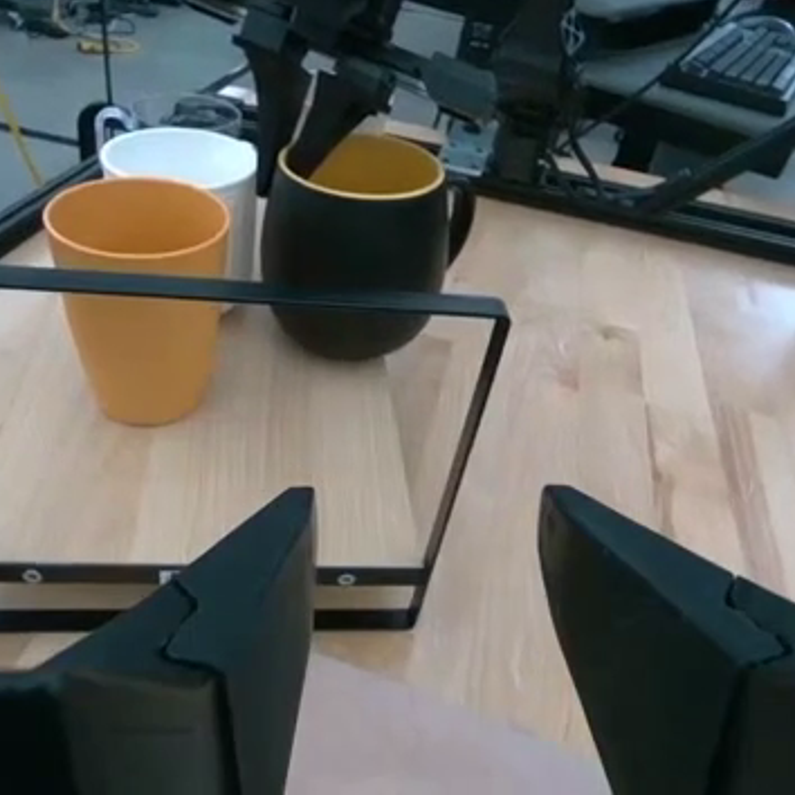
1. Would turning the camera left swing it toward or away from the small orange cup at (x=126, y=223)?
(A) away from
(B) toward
(B)
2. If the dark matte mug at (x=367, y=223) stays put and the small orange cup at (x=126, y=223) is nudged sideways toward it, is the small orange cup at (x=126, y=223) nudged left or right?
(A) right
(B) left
(A)
